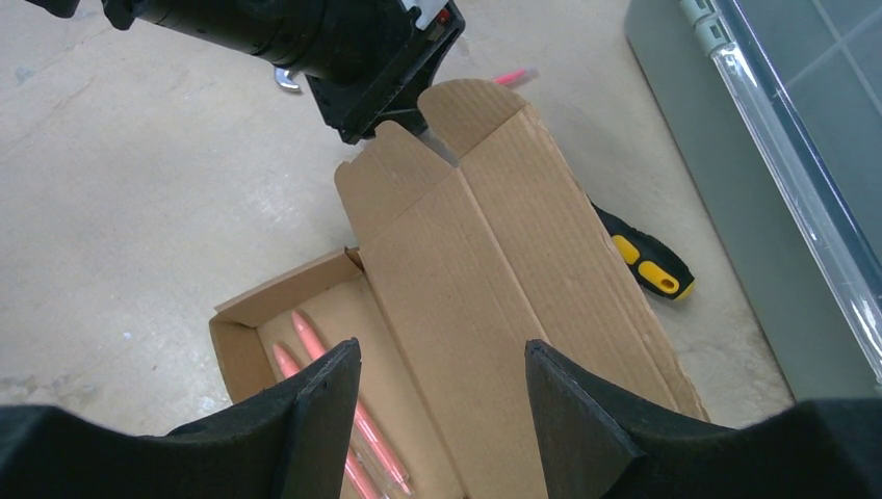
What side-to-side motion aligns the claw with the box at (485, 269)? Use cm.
Right 2.0 centimetres
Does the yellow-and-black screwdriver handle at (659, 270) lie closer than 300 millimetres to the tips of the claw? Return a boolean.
True
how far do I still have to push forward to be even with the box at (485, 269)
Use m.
0.071 metres
